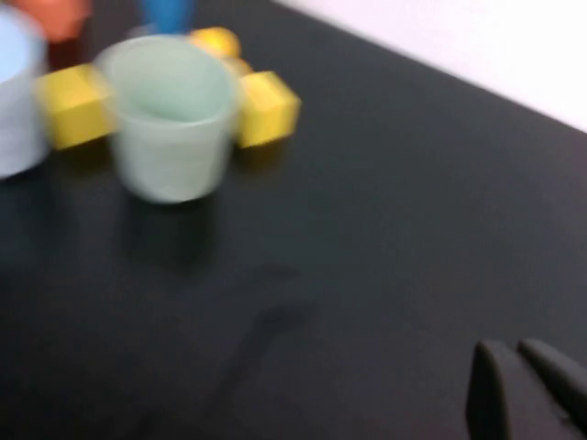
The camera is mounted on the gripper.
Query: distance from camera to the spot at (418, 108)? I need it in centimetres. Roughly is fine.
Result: Seen from the camera, the spot at (418, 108) lies at a depth of 51 centimetres.
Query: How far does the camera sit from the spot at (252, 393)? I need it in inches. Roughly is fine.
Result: The spot at (252, 393) sits 13 inches from the camera.
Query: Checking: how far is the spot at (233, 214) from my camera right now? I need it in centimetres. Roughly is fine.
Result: In camera coordinates, the spot at (233, 214) has a depth of 39 centimetres.
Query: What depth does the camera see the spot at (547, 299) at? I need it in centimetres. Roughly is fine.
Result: In camera coordinates, the spot at (547, 299) has a depth of 41 centimetres.
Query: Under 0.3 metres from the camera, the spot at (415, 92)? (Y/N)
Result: N
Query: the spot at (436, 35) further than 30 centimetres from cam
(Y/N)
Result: Y
